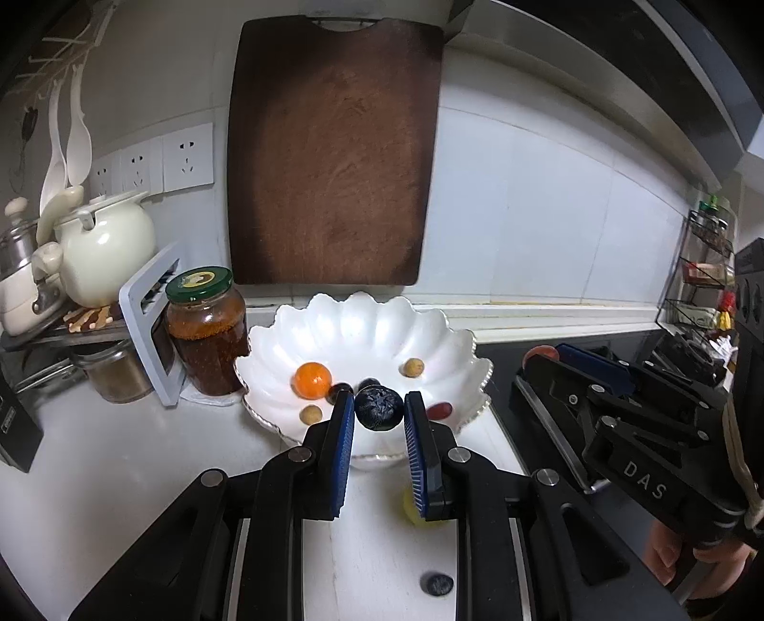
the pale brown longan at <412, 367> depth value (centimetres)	37.1
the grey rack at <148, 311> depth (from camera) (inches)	9.9
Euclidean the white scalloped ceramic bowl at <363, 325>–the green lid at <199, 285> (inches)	9.5
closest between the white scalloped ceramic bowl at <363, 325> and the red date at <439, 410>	red date
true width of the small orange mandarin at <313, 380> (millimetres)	43
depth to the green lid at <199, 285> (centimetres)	27.1
